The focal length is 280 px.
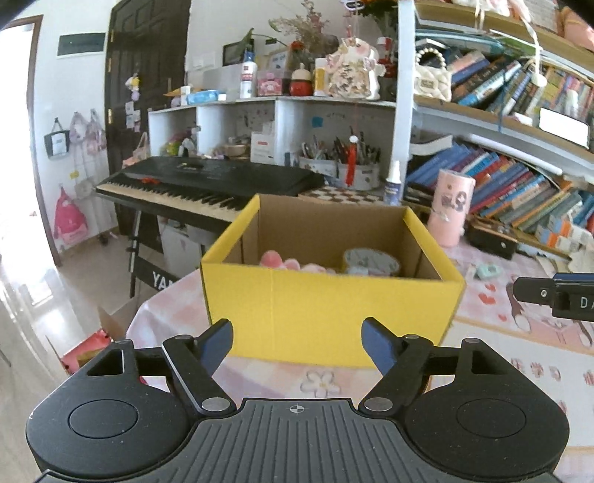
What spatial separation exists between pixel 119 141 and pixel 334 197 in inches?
80.75

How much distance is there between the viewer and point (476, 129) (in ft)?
2.121

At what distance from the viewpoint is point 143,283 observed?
1251 mm

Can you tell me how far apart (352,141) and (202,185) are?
0.461 m

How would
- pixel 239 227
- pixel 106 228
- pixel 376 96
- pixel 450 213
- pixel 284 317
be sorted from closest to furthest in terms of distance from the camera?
pixel 284 317, pixel 239 227, pixel 450 213, pixel 376 96, pixel 106 228

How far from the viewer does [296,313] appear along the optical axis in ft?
0.797

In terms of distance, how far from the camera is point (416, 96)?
0.572 metres

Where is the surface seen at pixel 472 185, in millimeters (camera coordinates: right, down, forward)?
(370, -150, 496)

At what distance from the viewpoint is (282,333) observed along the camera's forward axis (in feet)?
0.845

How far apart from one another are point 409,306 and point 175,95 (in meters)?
1.366

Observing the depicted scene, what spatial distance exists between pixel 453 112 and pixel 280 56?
69.1 centimetres

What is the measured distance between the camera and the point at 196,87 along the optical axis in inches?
47.19

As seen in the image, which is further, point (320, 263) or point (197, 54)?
point (197, 54)

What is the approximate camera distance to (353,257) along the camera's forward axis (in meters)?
0.431

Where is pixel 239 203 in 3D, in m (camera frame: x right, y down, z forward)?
(-0.151, -0.134, 0.687)

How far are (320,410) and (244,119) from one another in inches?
51.52

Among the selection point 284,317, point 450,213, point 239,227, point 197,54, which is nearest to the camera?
point 284,317

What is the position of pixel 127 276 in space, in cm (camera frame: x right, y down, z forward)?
(-117.5, 14.6, 163.5)

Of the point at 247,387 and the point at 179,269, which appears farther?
the point at 179,269

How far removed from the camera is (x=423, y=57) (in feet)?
1.753

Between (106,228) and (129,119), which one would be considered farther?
(106,228)

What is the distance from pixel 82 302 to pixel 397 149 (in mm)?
1887

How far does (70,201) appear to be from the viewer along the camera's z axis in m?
1.682
